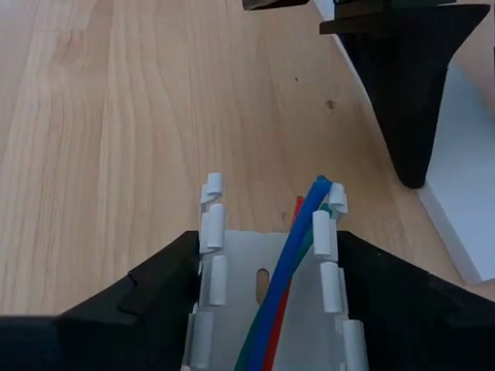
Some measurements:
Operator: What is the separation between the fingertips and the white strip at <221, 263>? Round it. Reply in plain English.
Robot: Straight-line range from the fingertips to the white strip at <221, 263>: 0.02 m.
